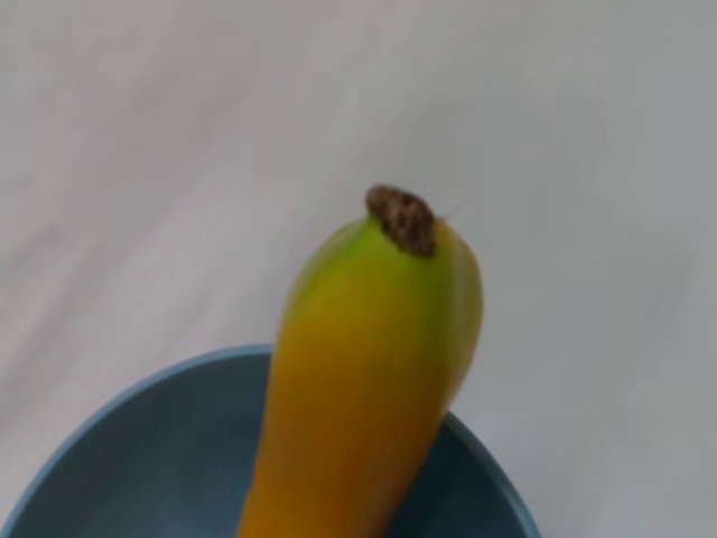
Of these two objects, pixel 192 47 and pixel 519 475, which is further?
pixel 192 47

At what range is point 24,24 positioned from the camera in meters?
0.543

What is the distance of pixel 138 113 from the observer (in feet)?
1.498

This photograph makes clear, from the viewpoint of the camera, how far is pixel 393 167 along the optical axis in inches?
15.12

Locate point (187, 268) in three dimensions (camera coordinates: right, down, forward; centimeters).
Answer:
(-10.1, -0.1, 38.4)

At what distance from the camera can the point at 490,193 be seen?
0.362 metres

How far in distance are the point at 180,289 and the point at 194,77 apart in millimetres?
164

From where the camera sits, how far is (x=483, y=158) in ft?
1.224

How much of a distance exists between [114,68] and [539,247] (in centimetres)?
32.9

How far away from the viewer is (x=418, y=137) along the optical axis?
0.391m

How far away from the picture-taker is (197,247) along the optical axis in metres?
0.390

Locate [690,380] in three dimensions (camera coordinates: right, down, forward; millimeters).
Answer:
(139, 47, 293)

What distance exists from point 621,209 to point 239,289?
202 mm

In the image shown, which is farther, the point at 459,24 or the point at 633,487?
the point at 459,24

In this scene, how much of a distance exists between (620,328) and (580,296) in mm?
23

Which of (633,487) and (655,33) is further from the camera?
(655,33)

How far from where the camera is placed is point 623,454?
28.5 centimetres
